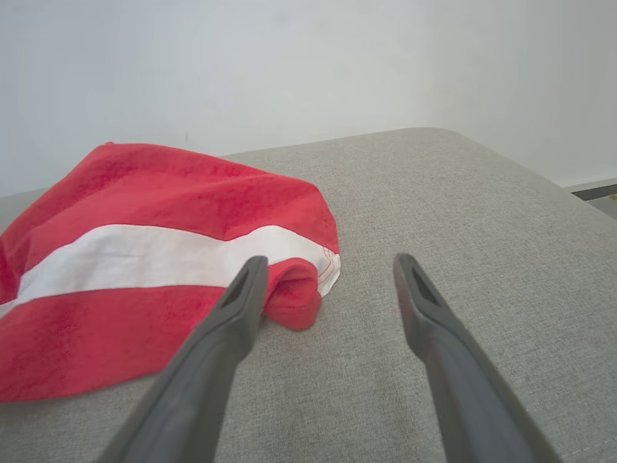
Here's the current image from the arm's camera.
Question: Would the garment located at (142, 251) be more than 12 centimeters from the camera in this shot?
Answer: yes

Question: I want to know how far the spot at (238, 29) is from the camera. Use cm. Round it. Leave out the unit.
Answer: 57

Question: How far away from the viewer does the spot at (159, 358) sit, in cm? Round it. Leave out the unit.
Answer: 19

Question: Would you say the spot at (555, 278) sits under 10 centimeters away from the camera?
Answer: no

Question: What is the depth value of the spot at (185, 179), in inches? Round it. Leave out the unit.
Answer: 10

